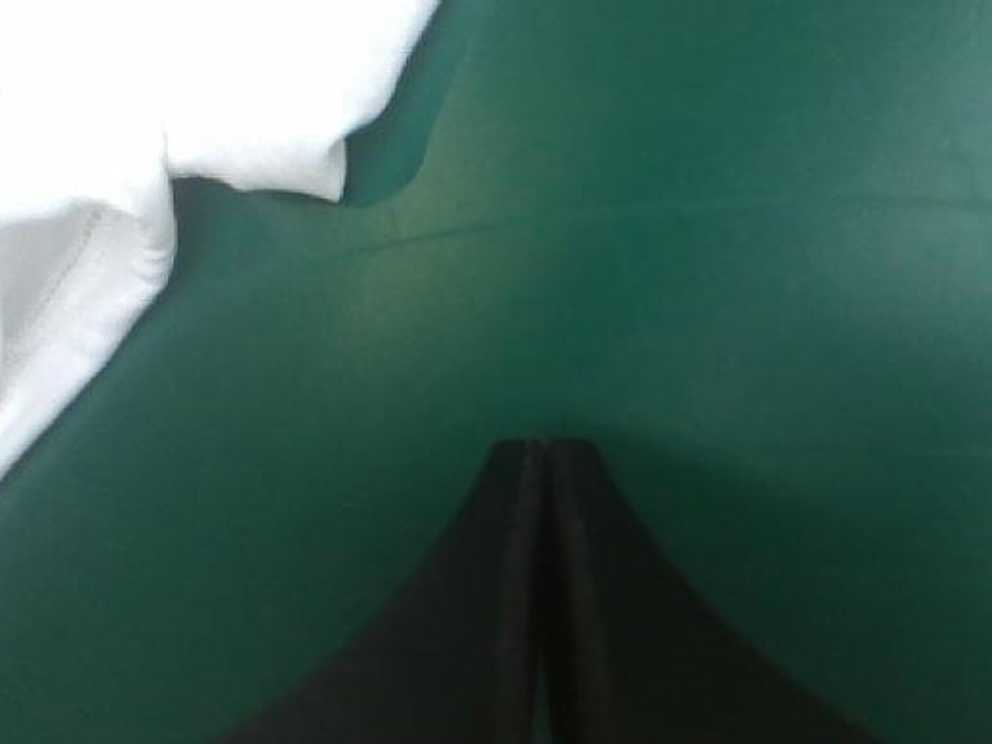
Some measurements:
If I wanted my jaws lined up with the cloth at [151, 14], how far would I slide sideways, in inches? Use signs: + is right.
-2.6
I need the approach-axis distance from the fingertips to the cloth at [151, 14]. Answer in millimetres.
58
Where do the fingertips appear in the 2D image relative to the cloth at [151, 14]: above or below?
below
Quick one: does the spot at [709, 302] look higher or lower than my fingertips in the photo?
higher
